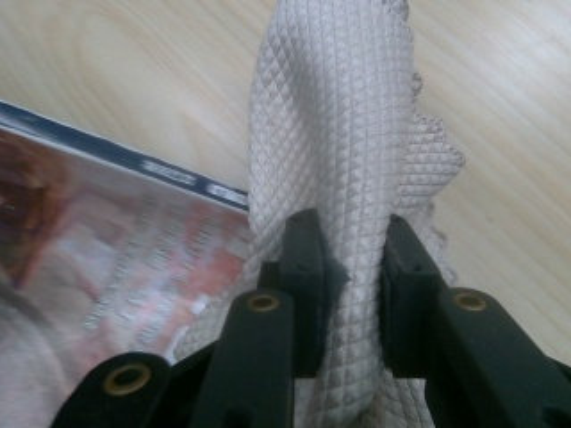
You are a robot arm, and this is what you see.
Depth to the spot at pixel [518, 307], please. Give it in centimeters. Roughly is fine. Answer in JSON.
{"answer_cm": 14}
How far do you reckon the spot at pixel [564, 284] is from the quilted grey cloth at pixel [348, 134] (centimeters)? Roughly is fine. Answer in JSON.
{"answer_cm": 12}
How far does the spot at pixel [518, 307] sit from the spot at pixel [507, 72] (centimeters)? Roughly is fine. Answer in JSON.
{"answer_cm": 11}
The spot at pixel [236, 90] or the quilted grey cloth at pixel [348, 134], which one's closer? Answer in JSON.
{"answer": "quilted grey cloth at pixel [348, 134]"}
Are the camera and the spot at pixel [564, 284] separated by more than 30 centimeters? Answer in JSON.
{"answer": false}
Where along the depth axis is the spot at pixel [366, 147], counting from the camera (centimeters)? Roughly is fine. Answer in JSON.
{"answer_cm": 9}
